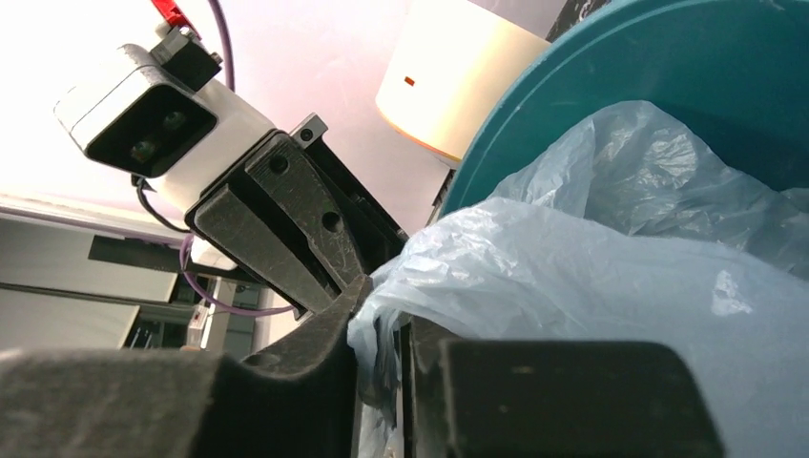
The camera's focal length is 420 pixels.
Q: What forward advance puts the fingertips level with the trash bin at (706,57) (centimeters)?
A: 7.8 cm or so.
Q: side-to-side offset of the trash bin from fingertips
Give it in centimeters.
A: 13.2 cm to the right or so.
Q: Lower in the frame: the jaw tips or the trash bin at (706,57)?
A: In the frame, the jaw tips appear lower than the trash bin at (706,57).
